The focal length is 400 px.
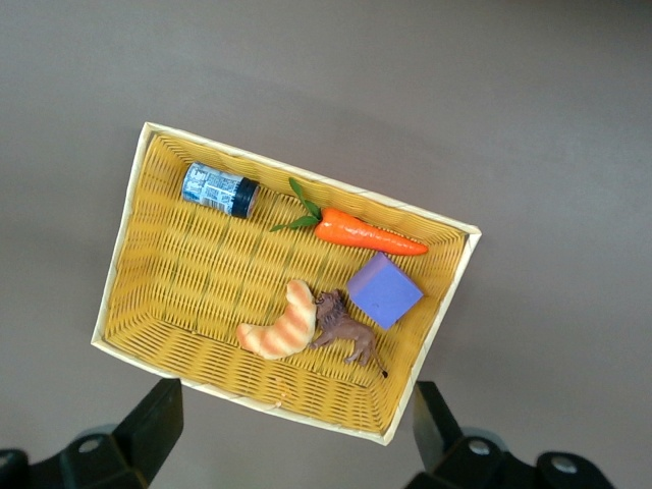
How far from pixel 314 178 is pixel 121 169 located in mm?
256

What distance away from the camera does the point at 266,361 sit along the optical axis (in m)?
0.53

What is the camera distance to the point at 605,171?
19.20 inches

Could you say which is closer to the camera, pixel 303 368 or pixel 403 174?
pixel 403 174

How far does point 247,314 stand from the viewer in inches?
20.67

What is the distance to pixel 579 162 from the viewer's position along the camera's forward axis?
0.49 meters

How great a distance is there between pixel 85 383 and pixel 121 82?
1.345ft

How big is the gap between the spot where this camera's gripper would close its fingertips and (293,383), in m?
0.37

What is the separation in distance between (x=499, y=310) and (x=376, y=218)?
0.21m

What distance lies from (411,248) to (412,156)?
0.11 metres

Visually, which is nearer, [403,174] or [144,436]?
[144,436]

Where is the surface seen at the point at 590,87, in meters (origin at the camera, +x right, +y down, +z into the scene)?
(0.315, -0.192, 0.470)

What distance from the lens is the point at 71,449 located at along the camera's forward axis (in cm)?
10.2

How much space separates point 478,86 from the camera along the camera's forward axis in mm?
471

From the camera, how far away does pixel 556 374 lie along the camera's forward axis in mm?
534

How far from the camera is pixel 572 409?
0.54m

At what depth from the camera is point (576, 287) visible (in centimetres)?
51.4

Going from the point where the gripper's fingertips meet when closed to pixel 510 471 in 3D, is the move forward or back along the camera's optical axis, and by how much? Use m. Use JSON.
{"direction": "back", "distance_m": 0.064}

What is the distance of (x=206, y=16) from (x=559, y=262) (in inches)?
21.02

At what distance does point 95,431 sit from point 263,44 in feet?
1.89

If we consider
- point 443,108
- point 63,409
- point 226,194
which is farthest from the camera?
point 63,409

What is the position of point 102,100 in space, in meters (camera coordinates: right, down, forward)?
(-0.278, -0.179, 0.480)

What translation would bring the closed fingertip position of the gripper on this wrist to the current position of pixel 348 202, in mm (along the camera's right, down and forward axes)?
(34, -110, 290)

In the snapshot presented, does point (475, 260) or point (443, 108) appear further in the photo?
point (475, 260)

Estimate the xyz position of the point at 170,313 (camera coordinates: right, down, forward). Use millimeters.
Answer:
(-213, 91, 529)

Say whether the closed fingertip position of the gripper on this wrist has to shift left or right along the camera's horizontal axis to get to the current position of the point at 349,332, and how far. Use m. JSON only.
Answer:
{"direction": "right", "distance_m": 0.038}

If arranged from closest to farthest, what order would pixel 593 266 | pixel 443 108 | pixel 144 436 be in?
pixel 144 436 < pixel 443 108 < pixel 593 266
